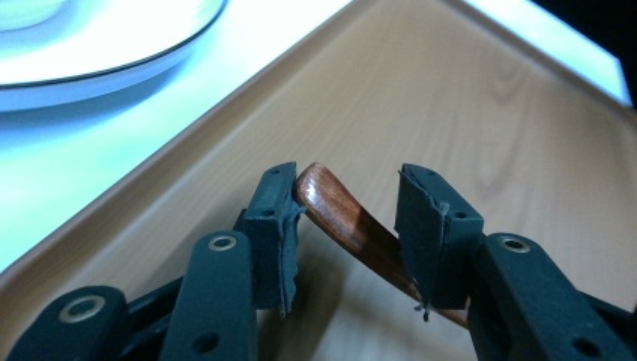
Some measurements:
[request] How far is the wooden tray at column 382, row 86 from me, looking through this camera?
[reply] 7.5in
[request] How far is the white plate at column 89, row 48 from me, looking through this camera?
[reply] 4.9in
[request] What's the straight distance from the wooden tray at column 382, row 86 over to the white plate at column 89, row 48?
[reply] 5.6in
